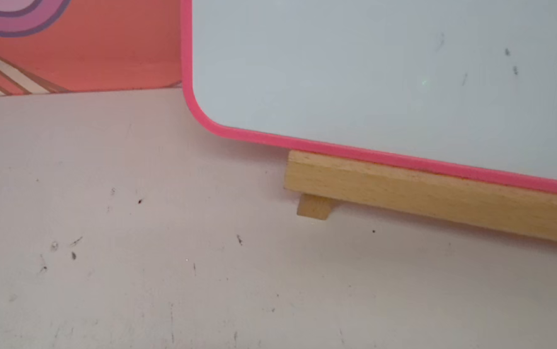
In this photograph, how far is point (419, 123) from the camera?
219 millimetres

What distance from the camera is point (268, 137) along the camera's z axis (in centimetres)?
23.6

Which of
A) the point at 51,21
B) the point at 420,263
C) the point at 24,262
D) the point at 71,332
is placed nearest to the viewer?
the point at 71,332

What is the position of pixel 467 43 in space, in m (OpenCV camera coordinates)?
(0.080, -0.051, 0.202)

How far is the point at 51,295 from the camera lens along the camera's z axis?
8.06 inches

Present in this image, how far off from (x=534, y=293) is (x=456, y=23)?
14.5 centimetres

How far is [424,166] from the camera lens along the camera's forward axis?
22.8 cm

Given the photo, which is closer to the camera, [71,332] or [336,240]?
[71,332]

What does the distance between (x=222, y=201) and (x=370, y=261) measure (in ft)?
0.320

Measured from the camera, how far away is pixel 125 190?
0.273m

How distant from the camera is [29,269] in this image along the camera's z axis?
0.215 meters

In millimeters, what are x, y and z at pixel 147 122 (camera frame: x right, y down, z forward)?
(-108, -38, 339)

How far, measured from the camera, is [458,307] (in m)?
0.232

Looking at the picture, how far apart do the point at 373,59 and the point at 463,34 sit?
0.038 meters

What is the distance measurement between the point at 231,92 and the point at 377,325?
13.6 cm

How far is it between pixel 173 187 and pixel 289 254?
9.1 centimetres

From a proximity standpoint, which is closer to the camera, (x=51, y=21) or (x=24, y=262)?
(x=24, y=262)

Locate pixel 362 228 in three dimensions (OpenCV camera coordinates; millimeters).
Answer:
(50, 32, 269)

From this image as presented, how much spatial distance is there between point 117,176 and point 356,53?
0.172 meters

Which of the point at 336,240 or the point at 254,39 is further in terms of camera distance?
the point at 336,240

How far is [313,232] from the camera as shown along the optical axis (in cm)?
26.2

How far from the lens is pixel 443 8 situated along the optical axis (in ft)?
0.650

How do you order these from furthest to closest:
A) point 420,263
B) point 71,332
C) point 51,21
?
point 51,21
point 420,263
point 71,332
